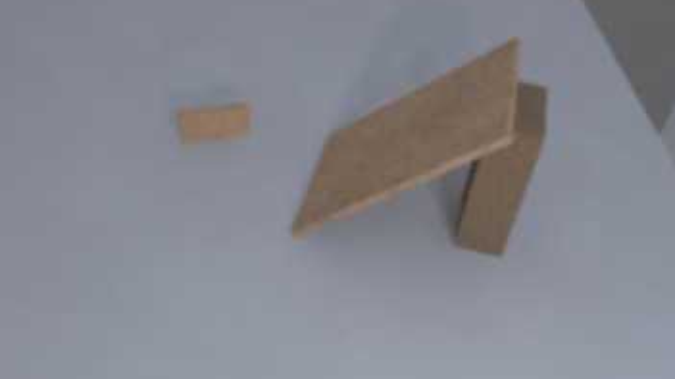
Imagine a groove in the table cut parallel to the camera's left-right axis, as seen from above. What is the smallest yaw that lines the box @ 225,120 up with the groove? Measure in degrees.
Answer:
19
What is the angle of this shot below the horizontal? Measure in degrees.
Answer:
44
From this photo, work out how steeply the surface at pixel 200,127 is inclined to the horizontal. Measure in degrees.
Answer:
89
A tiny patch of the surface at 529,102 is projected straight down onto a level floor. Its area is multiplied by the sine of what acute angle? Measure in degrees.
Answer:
90
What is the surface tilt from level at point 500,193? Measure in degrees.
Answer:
90
